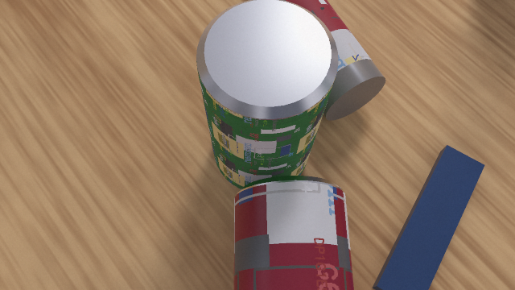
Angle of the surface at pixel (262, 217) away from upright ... 58 degrees
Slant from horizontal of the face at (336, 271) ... 38 degrees
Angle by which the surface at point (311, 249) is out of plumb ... 77 degrees
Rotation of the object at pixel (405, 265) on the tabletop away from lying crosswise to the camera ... 58 degrees
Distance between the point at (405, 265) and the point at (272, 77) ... 16cm
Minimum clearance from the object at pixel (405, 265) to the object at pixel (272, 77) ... 7cm
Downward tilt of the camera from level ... 67 degrees
